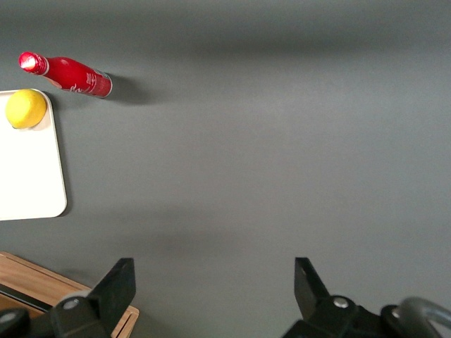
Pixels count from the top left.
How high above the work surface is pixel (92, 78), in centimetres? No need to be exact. 7 cm.
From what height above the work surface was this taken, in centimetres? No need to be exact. 55 cm.
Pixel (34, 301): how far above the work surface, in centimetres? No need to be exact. 9 cm.
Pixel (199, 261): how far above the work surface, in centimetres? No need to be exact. 0 cm.
